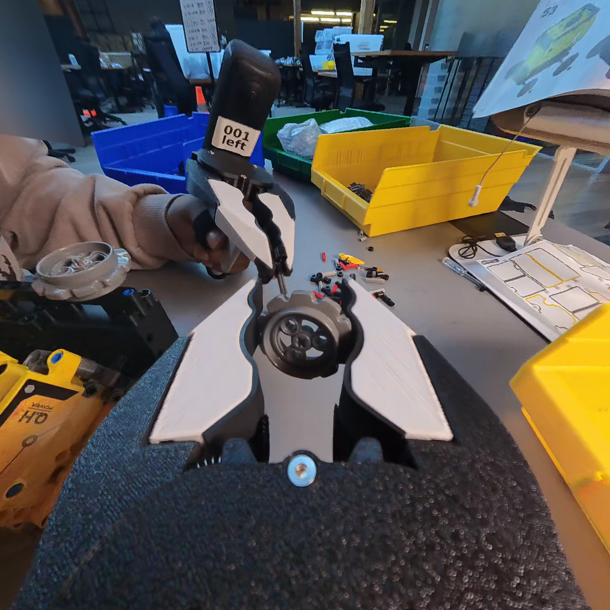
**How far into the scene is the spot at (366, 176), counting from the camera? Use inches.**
20.8

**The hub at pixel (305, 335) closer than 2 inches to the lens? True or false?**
false

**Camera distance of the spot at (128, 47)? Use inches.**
181.8

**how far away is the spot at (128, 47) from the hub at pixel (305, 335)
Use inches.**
284.4

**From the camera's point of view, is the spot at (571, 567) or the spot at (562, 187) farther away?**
spot at (562, 187)

